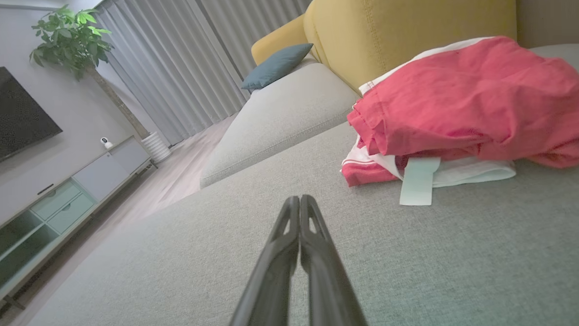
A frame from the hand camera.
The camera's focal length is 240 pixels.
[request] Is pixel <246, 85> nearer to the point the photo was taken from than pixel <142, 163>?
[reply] Yes.
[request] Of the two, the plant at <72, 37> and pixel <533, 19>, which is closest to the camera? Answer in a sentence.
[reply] When the plant at <72, 37> and pixel <533, 19> are compared by distance to the camera, the closer is pixel <533, 19>.
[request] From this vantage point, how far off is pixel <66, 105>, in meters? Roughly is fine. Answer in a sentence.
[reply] The distance from the camera to pixel <66, 105> is 2.7 m.
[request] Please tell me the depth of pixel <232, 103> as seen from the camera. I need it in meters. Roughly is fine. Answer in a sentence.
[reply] Pixel <232, 103> appears at a camera distance of 3.9 m.
